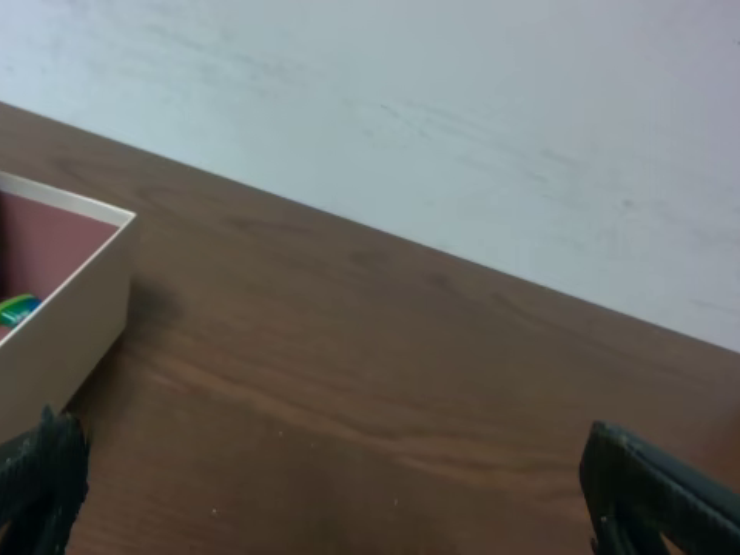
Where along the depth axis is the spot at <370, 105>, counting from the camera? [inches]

21.8 inches.

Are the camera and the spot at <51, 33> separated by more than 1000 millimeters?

No.

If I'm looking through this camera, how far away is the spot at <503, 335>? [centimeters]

50.8 centimeters.

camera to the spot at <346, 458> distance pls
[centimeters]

31.2 centimeters.

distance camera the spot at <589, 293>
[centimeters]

64.4 centimeters.

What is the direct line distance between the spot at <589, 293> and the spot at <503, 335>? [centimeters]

19.9 centimeters.

